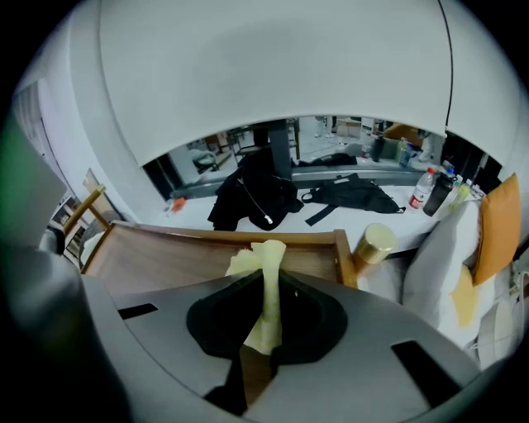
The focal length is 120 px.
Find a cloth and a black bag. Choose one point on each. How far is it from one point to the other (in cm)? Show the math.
Cloth: pixel (245, 259), depth ≈ 12.6 cm
Black bag: pixel (254, 192), depth ≈ 54.7 cm
Gap in the image plane ≈ 13.5 cm
Depth gap = 54.7 - 12.6 = 42.1 cm
Straight-line distance = √(gap in the image plane² + depth gap²) = √(13.5² + 42.1²) = 44.2 cm
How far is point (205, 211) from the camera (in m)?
0.678
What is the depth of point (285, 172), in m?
0.562
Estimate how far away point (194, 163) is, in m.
1.210
